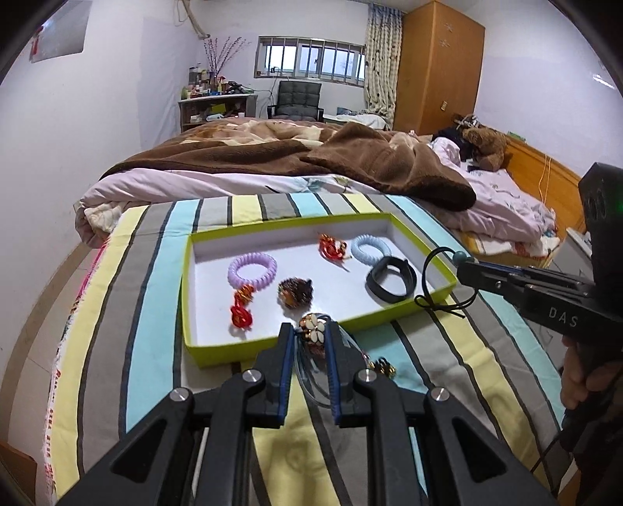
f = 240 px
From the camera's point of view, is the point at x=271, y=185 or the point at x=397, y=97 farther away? the point at x=397, y=97
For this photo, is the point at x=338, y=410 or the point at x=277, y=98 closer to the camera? the point at x=338, y=410
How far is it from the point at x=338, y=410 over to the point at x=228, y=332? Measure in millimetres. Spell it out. one hundred fifty-seven millimetres
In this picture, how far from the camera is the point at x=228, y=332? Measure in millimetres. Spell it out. one hundred ninety-eight millimetres
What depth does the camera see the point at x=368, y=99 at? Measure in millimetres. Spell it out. two thousand forty-two millimetres
